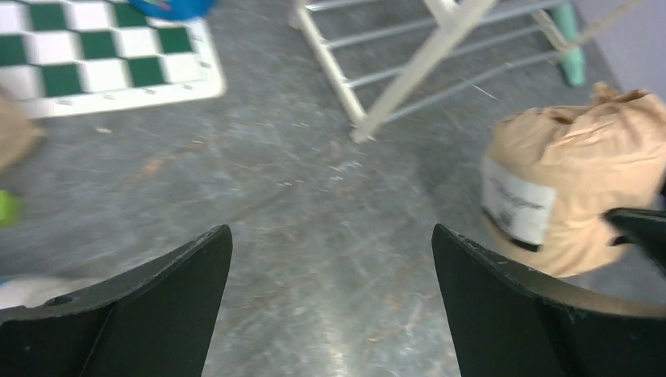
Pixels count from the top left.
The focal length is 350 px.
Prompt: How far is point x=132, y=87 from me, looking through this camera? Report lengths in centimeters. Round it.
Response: 36 centimeters

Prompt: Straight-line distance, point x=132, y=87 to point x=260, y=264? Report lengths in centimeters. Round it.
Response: 22 centimeters

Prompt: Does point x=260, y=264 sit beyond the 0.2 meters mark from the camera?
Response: yes

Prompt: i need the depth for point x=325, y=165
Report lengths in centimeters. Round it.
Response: 40 centimeters

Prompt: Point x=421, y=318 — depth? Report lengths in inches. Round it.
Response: 15 inches

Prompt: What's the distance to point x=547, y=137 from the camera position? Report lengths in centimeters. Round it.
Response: 24 centimeters

